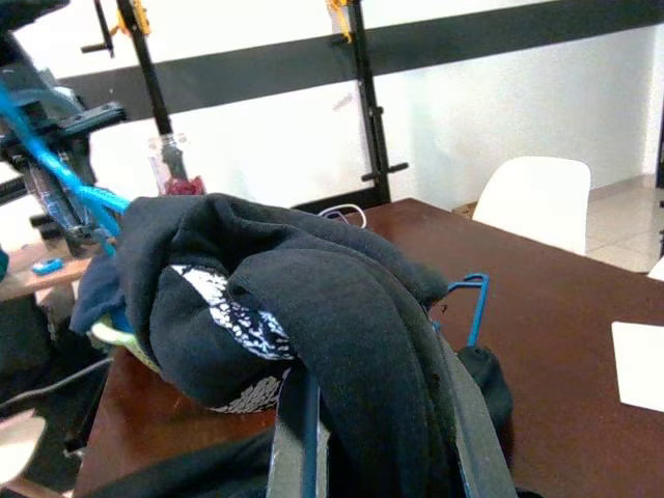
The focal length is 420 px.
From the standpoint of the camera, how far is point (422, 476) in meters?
0.06

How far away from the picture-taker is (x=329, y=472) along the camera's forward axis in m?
0.06

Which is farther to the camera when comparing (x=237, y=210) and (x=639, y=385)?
(x=639, y=385)

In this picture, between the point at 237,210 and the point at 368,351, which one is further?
the point at 237,210

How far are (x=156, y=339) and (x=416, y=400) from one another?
0.07 meters

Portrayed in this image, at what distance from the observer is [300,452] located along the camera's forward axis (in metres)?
0.06

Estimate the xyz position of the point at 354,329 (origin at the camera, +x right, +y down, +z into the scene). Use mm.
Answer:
(3, 14, 64)

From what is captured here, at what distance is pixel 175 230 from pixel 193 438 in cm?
38.2

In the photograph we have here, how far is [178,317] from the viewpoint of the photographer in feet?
0.31

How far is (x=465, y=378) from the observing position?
74 millimetres

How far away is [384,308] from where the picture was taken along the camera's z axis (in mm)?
69

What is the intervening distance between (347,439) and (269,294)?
0.086 feet

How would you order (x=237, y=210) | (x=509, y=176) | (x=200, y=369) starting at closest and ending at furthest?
(x=200, y=369)
(x=237, y=210)
(x=509, y=176)

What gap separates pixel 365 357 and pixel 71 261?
3.767ft

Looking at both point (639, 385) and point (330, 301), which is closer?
point (330, 301)

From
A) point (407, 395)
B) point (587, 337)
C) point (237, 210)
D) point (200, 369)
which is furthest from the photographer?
point (587, 337)

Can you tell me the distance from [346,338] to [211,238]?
6.0cm

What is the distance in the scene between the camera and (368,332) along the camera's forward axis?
6.4cm

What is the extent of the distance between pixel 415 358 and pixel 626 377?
451 millimetres

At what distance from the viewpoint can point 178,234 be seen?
0.11 m

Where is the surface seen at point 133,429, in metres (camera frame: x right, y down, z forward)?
(-0.220, 0.207, 0.456)

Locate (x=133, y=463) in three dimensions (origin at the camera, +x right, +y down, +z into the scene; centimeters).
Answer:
(-19.6, 21.7, 40.5)

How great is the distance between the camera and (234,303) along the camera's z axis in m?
0.09
